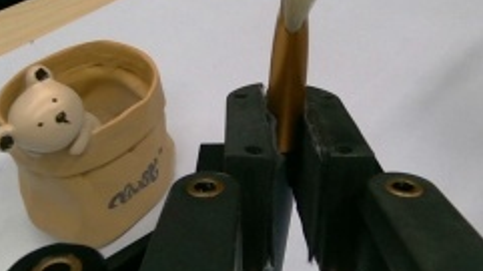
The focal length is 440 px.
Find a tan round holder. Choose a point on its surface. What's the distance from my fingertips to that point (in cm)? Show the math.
Where the fingertips would meet: at (289, 130), depth ≈ 11.2 cm
Tan round holder: at (89, 193), depth ≈ 19.9 cm
Ahead = object depth - fingertip depth = 19.9 - 11.2 = 8.7 cm
Right of the fingertips ≈ -8.4 cm
Down from the fingertips ≈ 3.0 cm
Total distance = √(ahead² + right² + down²) = √(8.7² + (-8.4)² + 3.0²) = 12.5 cm
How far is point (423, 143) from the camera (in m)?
0.29
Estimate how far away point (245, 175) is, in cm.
8.1
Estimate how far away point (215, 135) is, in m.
0.29
